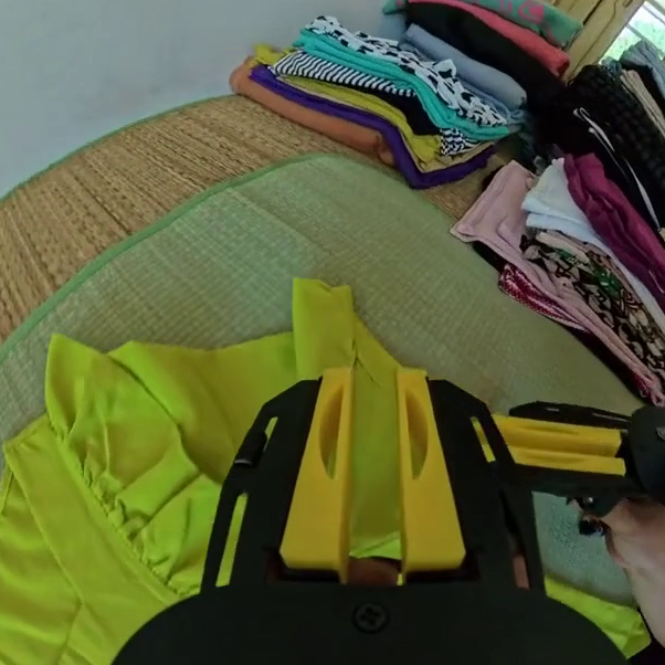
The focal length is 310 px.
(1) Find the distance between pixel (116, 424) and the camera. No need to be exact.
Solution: approx. 181 millimeters
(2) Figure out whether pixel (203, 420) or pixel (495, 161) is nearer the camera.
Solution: pixel (203, 420)
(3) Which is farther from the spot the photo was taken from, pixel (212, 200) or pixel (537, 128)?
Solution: pixel (537, 128)
